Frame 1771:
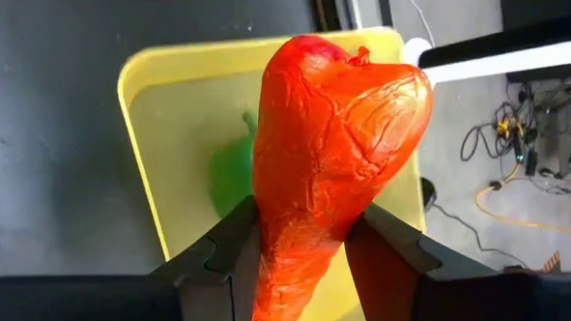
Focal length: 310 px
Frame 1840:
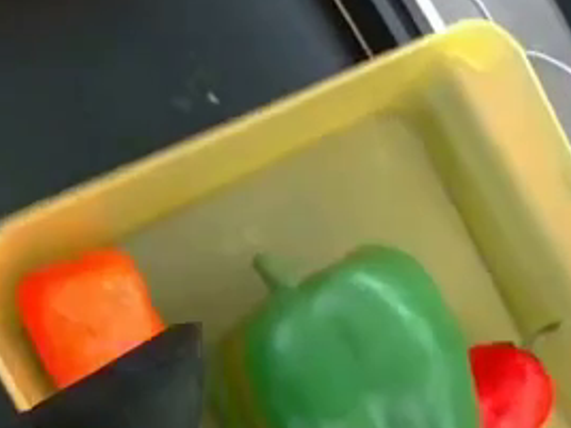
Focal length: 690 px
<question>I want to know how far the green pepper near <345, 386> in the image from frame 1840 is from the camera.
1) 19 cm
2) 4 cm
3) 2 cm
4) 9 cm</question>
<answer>1) 19 cm</answer>
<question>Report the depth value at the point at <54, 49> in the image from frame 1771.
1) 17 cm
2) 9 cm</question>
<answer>1) 17 cm</answer>
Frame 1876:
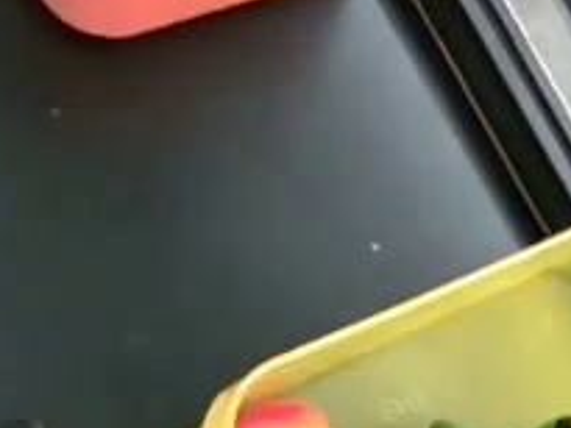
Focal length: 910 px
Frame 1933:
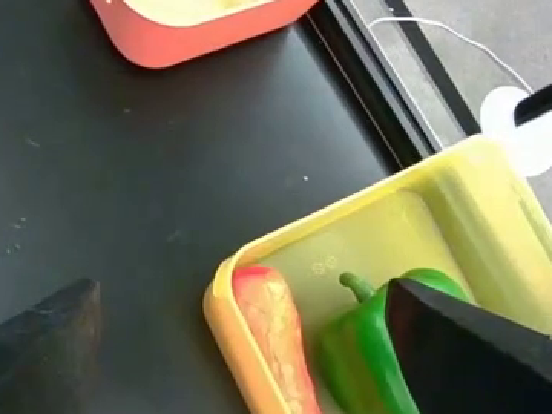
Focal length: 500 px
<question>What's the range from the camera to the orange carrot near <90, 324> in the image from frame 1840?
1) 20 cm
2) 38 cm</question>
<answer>1) 20 cm</answer>
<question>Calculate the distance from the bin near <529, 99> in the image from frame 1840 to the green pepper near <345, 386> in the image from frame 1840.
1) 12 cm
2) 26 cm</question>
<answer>1) 12 cm</answer>
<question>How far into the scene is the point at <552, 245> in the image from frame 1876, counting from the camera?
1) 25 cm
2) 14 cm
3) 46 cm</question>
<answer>1) 25 cm</answer>
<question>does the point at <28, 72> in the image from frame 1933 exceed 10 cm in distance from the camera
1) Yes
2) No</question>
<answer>1) Yes</answer>
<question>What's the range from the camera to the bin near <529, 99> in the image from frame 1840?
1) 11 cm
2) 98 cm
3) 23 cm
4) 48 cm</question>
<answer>3) 23 cm</answer>
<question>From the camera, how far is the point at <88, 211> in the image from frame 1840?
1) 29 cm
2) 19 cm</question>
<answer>2) 19 cm</answer>
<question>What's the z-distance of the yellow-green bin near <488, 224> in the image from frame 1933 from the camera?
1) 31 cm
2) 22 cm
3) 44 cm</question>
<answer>1) 31 cm</answer>
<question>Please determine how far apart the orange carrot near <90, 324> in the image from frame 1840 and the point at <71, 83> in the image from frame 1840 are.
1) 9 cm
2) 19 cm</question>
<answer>1) 9 cm</answer>
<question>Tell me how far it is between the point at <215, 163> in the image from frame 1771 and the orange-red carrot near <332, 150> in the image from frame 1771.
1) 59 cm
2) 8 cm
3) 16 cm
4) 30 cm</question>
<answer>3) 16 cm</answer>
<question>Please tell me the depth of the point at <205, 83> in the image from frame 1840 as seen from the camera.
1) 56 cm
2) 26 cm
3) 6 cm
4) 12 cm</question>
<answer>2) 26 cm</answer>
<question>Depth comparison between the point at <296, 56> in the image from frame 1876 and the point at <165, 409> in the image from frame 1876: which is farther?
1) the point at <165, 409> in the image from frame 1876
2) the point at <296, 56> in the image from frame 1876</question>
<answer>2) the point at <296, 56> in the image from frame 1876</answer>
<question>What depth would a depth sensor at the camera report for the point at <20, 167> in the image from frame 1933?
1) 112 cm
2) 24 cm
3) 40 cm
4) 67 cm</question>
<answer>2) 24 cm</answer>
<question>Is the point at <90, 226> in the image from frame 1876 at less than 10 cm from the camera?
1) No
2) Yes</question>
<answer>1) No</answer>
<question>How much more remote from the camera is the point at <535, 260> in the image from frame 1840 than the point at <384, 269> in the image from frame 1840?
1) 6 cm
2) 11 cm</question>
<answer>1) 6 cm</answer>
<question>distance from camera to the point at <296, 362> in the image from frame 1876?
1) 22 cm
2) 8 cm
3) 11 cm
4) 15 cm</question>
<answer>1) 22 cm</answer>
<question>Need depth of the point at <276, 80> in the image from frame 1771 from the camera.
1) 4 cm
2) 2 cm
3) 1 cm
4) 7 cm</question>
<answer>4) 7 cm</answer>
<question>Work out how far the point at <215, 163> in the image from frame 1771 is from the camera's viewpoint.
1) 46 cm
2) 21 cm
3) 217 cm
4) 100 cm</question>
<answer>2) 21 cm</answer>
